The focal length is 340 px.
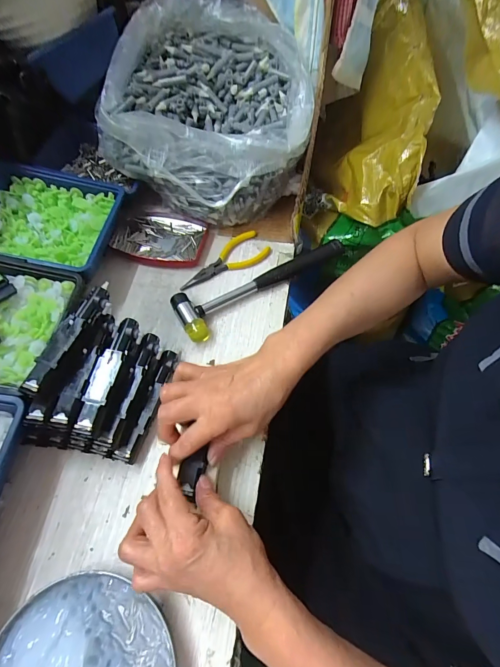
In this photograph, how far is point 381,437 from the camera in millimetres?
368

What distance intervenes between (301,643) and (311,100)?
0.518 metres

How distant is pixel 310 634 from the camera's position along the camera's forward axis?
0.722 ft

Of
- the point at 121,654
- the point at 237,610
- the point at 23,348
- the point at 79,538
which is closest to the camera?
the point at 237,610

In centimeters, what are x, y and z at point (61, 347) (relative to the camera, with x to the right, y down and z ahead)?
(-17.3, 1.3, 31.1)

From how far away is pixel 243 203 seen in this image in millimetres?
446

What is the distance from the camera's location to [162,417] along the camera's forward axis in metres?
0.286

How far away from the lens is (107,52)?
49.5 centimetres

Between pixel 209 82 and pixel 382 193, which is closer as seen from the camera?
pixel 382 193

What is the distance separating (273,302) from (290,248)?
0.296ft

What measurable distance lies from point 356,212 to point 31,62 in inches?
18.18

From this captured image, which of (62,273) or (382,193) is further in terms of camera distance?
(382,193)

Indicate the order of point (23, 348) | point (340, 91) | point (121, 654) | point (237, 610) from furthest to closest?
1. point (340, 91)
2. point (23, 348)
3. point (121, 654)
4. point (237, 610)

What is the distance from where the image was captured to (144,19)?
1.522ft

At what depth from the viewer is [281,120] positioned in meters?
0.436

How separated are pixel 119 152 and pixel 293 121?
22.4 centimetres

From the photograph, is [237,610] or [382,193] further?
[382,193]

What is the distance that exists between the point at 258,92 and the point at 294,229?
19.2 centimetres

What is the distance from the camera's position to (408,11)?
465 millimetres

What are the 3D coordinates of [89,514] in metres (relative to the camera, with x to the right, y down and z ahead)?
(-0.151, 0.170, 0.314)

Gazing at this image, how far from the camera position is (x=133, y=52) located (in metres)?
0.447

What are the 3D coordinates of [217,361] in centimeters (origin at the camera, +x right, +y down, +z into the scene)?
(-3.7, 3.2, 38.8)

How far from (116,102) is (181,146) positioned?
0.360ft
